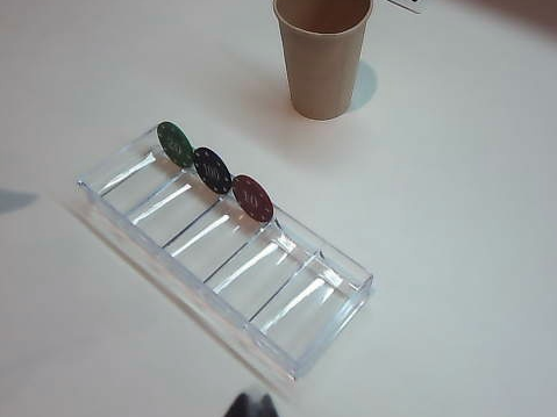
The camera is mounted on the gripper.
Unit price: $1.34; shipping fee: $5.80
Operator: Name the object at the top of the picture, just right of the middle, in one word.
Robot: Cup
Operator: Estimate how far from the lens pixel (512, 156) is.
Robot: roughly 0.410 m
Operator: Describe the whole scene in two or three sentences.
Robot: A clear, divided plastic tray lies at an angle on a white surface, with a green, a black and a red chip standing along its far side. A tan paper cup stands upright beyond it. A dark, blurry object pokes in at the bottom edge of the view.
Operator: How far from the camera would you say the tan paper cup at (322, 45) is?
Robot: roughly 0.369 m
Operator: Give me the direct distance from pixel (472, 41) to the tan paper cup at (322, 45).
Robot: roughly 0.206 m
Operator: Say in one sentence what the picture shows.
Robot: A clear plastic tray holding three round chips sits on a white surface near a tan paper cup.
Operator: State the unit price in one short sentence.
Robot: The unit price is $1.34.
